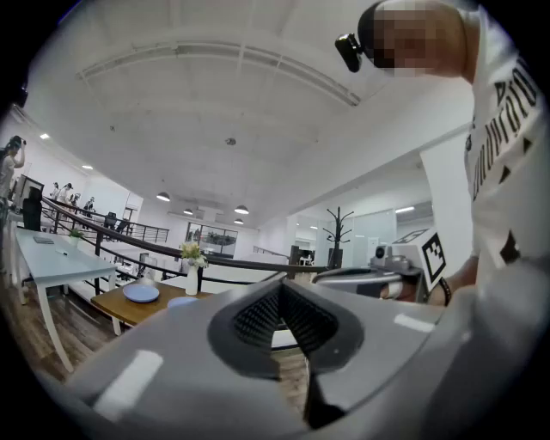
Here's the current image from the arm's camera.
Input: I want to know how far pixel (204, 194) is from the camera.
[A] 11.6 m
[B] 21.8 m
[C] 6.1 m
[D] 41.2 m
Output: C
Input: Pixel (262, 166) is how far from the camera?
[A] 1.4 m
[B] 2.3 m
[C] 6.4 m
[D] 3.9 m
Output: D
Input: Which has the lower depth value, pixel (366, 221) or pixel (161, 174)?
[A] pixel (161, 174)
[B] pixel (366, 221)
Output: B
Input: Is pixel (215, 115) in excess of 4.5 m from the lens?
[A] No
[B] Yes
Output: A
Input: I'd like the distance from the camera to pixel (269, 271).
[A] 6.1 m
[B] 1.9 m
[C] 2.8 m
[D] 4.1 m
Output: C
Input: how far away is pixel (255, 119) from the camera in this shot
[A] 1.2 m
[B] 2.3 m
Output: B
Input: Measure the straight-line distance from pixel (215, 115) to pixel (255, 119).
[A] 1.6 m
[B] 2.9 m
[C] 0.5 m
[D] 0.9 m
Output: D
